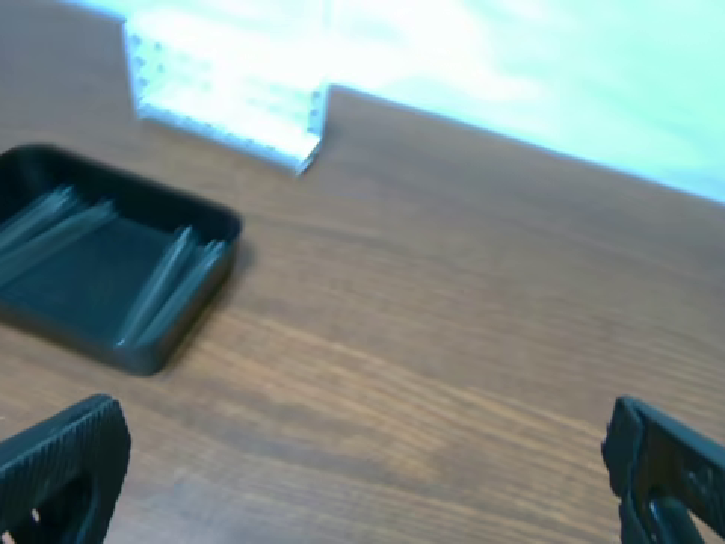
the black tray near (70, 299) left/right from fingers - 20.2 cm left
the black tray distance along gripper axis - 20.6 cm
